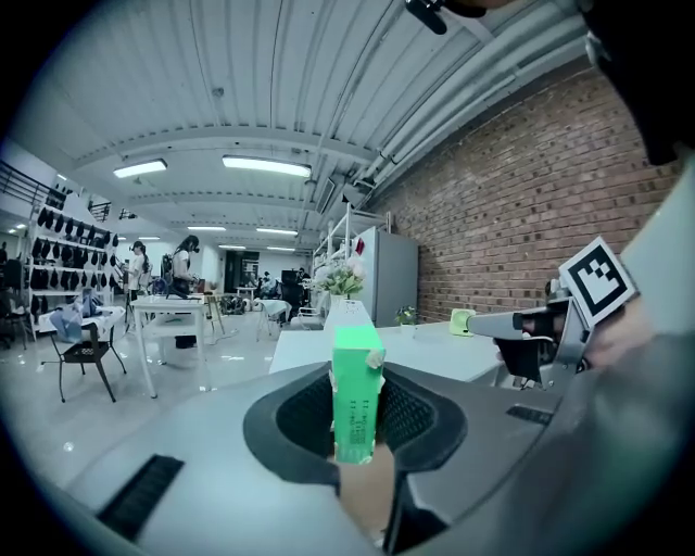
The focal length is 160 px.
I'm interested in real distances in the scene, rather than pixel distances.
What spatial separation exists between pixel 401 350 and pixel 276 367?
0.462m

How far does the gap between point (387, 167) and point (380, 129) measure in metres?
0.502

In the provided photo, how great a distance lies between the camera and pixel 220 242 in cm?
379.7

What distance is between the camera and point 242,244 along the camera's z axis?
389.4 centimetres

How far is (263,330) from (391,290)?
9.219ft

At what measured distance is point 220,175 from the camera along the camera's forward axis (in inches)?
88.29

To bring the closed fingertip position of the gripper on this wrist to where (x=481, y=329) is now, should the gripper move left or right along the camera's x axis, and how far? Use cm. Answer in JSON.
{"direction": "right", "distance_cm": 16.4}

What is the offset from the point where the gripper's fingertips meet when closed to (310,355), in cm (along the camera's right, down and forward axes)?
(-14.6, 21.7, 42.7)

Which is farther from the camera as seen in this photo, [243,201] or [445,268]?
[243,201]

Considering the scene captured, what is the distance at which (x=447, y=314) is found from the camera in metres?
1.300

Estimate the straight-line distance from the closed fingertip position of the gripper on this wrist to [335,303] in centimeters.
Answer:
51.6

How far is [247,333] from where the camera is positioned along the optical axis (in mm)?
2679

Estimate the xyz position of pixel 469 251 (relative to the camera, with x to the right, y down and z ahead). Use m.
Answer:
(0.958, -0.219, 1.127)

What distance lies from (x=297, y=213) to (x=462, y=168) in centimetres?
352.8

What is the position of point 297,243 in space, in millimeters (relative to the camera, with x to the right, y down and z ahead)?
(-1377, -924, 4158)

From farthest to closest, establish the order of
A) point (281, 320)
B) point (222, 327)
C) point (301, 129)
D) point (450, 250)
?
point (281, 320) > point (222, 327) > point (301, 129) > point (450, 250)

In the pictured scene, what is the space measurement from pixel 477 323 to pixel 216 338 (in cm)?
326.8

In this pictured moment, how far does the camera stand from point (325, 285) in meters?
0.586

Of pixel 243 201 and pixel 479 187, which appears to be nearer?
pixel 479 187

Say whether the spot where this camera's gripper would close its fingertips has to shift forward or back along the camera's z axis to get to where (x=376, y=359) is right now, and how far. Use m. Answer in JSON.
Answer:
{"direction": "back", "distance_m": 0.025}

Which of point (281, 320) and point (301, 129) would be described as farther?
point (281, 320)

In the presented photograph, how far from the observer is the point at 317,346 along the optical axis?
0.622 meters

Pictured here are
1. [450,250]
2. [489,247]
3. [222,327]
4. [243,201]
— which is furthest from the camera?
[243,201]

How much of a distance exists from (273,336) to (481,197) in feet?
11.402

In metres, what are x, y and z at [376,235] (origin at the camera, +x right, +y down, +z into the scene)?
(0.238, -0.387, 1.410)

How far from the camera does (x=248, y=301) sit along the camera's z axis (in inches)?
172.67

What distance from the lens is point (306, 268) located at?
4439mm
